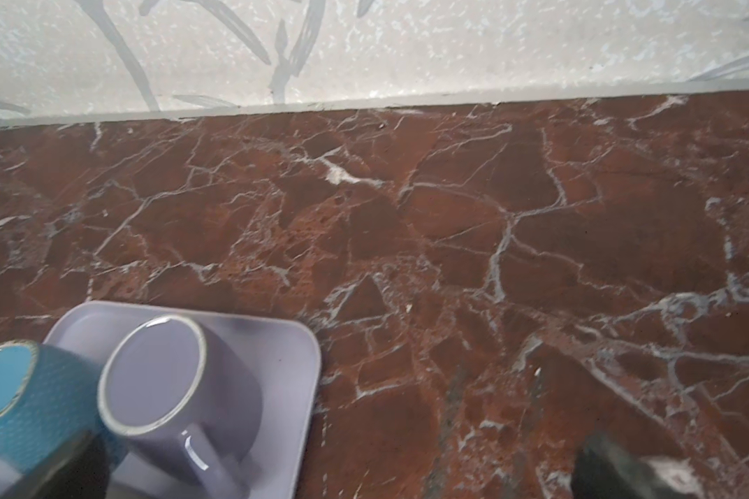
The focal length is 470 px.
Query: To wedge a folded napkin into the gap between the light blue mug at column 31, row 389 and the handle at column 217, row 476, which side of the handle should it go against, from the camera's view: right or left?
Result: left
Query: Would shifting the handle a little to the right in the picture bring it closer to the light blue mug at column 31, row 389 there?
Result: no
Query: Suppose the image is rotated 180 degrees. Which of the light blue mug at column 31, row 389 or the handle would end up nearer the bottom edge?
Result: the light blue mug
